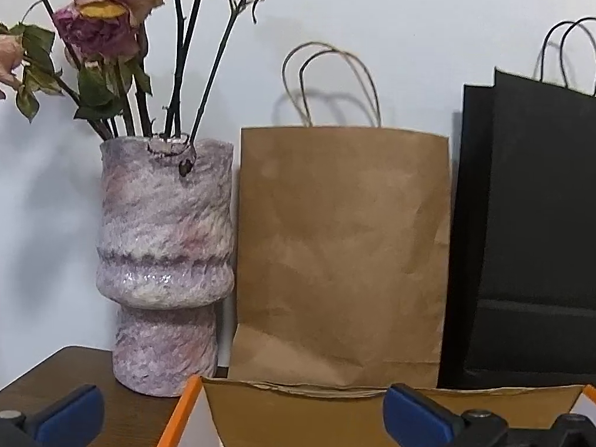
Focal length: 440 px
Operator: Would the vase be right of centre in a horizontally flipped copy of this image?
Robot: Yes
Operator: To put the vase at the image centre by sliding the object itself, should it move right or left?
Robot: Right
